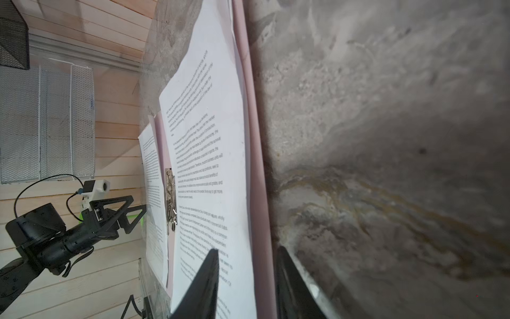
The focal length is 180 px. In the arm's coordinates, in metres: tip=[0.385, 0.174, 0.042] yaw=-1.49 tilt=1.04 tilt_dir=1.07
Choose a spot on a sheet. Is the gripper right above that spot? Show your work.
Sheet: at (200, 97)
Going straight down, the gripper lands at: (271, 246)
Error right in the picture ≈ -0.080 m
Error up in the picture ≈ 0.105 m
Picture right, in the arm's axes = (cos(yaw), sin(yaw)) = (cos(-1.49), sin(-1.49)) = (0.081, -0.997)
Picture up, in the arm's axes = (-sin(yaw), cos(yaw)) = (0.997, 0.081)
Move = error right × picture right + error up × picture up = -0.080 × (0.081, -0.997) + 0.105 × (0.997, 0.081) = (0.098, 0.088) m
New position = tip + move = (0.385, 0.174) + (0.098, 0.088) = (0.483, 0.262) m
Length of the move = √(0.098² + 0.088²) = 0.132 m
Lined up (within 0.02 m)? 0.132 ≥ 0.02, so no
